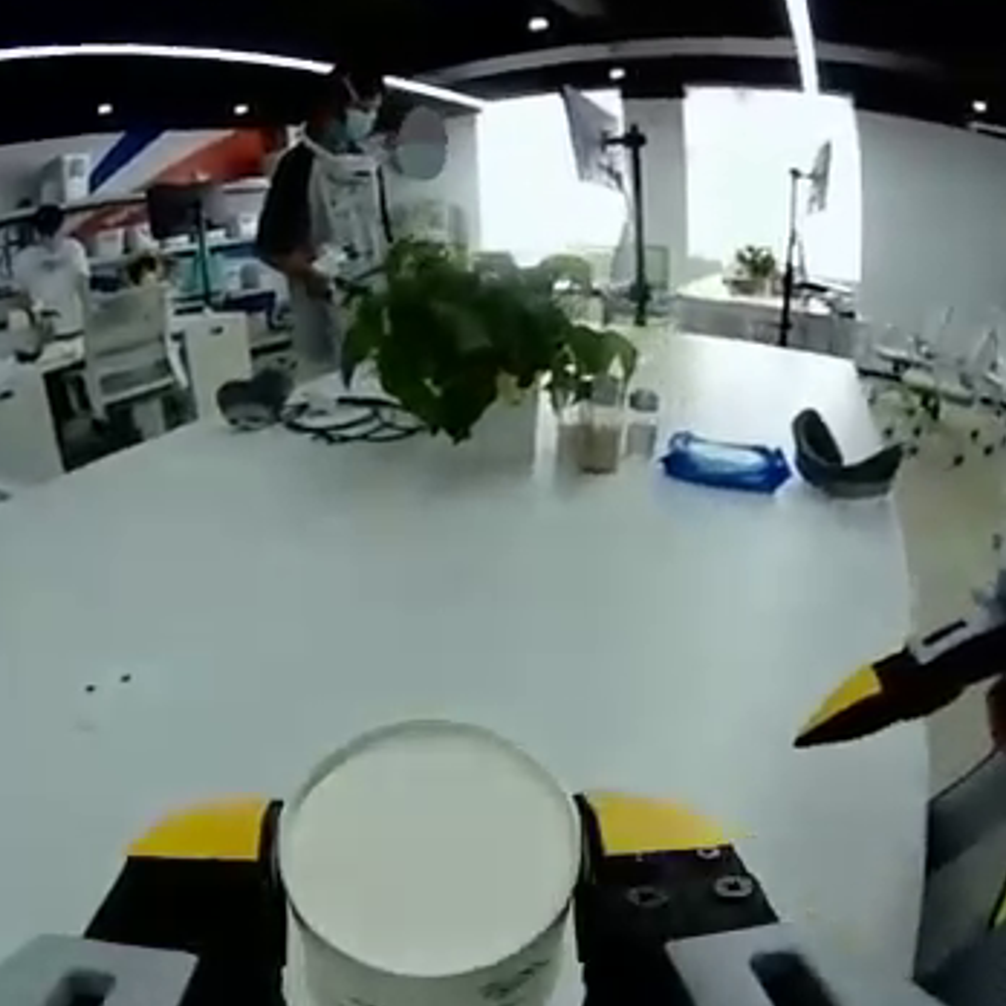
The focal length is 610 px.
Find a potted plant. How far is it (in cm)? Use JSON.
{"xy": [466, 333], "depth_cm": 69.3}
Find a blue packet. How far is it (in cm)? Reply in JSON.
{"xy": [698, 458], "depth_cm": 75.3}
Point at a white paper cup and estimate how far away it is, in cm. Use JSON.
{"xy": [426, 845], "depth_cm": 8.9}
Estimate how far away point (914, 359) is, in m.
3.24
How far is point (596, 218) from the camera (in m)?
4.87
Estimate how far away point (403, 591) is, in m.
0.57
